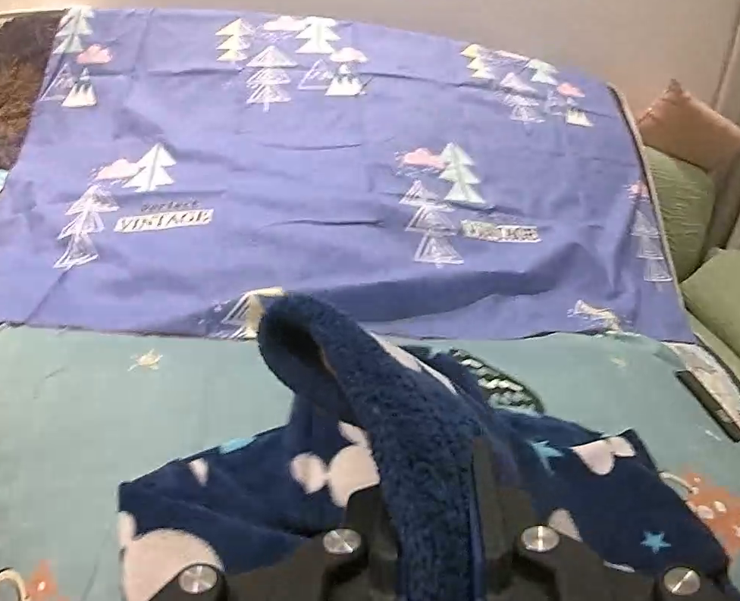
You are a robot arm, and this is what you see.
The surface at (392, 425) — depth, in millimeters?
115 millimeters
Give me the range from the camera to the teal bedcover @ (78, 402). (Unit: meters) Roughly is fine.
0.36 meters
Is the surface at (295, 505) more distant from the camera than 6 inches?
yes
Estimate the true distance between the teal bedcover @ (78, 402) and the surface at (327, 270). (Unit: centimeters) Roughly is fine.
39 centimeters
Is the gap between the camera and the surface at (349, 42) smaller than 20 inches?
no
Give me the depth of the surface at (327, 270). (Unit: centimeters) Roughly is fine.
66 centimeters
